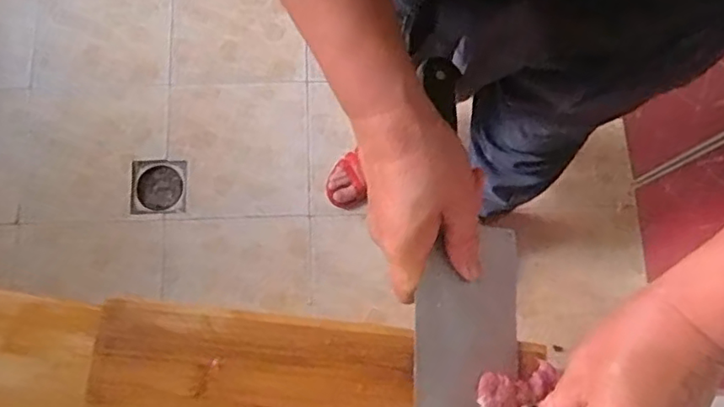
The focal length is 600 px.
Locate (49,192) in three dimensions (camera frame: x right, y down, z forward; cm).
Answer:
(-59.2, -2.0, 111.5)

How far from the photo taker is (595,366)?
1.034 feet

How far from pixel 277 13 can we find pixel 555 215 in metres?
0.720

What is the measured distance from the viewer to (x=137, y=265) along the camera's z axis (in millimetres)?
1119

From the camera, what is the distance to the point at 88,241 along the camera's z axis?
43.66 inches

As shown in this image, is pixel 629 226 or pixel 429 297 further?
pixel 629 226

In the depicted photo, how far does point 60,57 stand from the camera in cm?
118.4

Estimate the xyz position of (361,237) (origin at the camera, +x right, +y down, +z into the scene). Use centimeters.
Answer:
(-0.3, 6.6, 116.8)

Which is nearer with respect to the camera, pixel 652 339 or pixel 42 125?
pixel 652 339

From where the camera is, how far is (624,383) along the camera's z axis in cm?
30.1

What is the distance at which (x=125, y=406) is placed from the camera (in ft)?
1.183

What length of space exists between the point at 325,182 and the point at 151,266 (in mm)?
374

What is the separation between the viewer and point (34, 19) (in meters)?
1.170

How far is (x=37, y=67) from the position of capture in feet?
3.790

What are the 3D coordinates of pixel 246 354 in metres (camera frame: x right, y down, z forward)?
(-0.074, 0.096, 0.376)

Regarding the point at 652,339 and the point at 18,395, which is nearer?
the point at 652,339

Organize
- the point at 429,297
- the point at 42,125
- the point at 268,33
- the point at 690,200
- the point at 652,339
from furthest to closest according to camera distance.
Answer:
1. the point at 268,33
2. the point at 42,125
3. the point at 690,200
4. the point at 429,297
5. the point at 652,339

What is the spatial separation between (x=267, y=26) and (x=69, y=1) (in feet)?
1.368

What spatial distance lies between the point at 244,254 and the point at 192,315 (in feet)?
2.607

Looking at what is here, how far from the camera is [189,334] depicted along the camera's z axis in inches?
14.84

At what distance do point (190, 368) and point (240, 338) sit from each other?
0.115ft

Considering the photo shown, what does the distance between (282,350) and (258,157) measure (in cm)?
87.5

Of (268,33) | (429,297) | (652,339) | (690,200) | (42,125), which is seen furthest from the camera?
(268,33)
